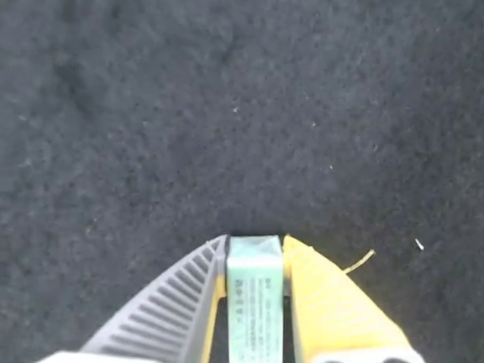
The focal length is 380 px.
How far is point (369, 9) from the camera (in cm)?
14.0
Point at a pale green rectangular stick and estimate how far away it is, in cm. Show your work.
Pixel: (254, 313)
Edge pixels: (227, 309), (283, 307)
Apparent span = √((283 − 227)² + (309 − 307)²) = 56 px
Real span ≈ 1.8 cm
Depth = focal length × real span ÷ apparent span = 380 × 1.8 ÷ 56 = 12.2 cm
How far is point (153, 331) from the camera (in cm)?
8.8
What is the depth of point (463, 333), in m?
0.172
